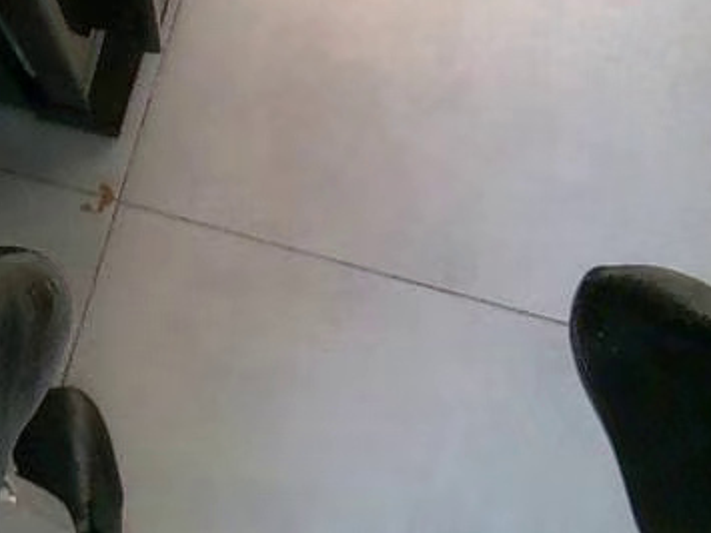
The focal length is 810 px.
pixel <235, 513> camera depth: 60.1 centimetres
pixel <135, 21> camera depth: 59.0 centimetres
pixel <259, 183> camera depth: 62.1 centimetres
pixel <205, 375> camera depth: 60.6 centimetres
